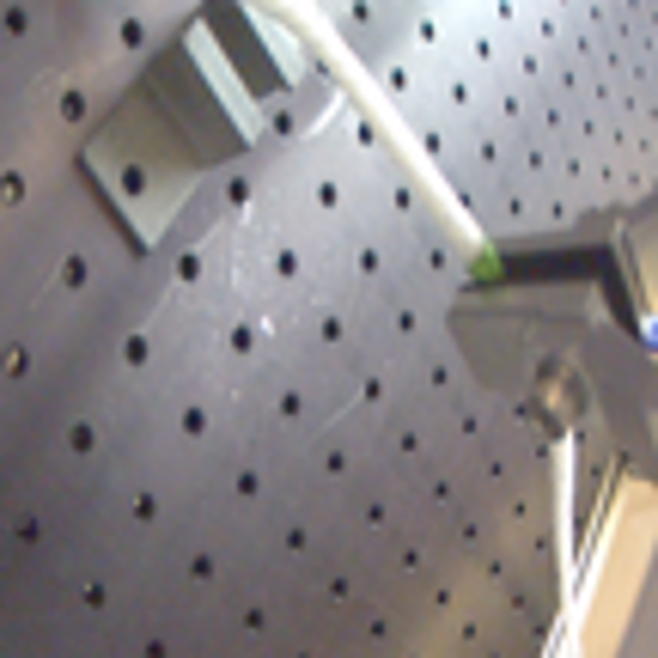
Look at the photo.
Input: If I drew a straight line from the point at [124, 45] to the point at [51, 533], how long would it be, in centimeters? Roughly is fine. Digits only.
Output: 11
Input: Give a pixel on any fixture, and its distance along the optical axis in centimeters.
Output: [204, 82], 16cm
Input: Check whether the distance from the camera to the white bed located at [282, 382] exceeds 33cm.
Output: white bed not visible
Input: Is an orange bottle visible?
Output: no
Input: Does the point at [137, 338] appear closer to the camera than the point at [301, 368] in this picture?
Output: yes
